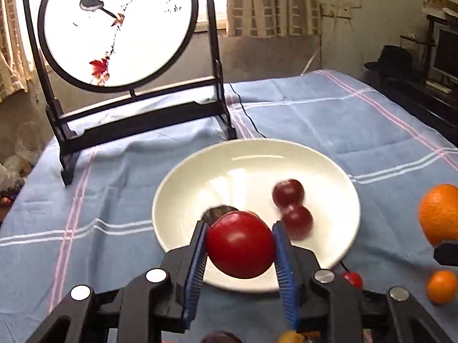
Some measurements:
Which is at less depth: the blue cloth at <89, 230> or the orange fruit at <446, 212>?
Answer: the orange fruit
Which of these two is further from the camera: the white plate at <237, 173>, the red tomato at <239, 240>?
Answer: the white plate
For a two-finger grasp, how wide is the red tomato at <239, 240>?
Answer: about 2.8 cm
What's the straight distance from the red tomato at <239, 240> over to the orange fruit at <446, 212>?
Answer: about 11.3 cm
